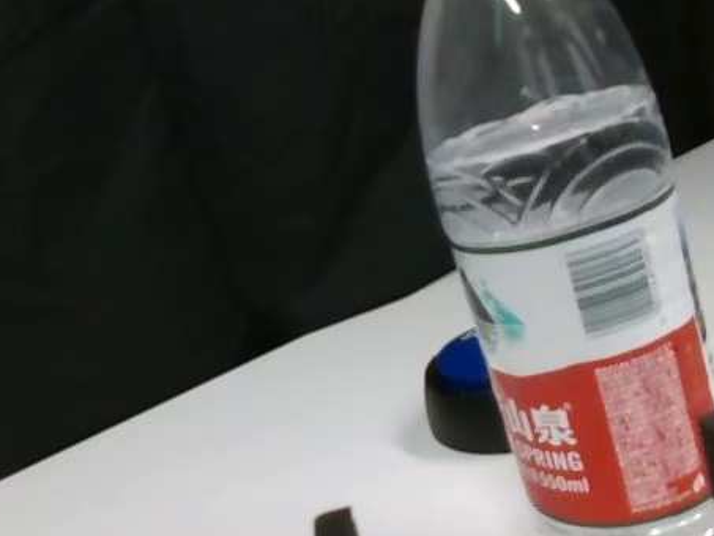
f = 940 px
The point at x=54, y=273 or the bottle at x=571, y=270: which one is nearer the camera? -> The bottle at x=571, y=270
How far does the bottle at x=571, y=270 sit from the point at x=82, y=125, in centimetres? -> 38.4 cm
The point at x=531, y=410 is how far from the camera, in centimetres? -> 27.6 cm
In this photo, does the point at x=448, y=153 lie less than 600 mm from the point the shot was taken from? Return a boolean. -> True
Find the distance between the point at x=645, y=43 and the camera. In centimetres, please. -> 77.4 cm
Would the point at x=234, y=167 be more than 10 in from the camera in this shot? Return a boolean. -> True
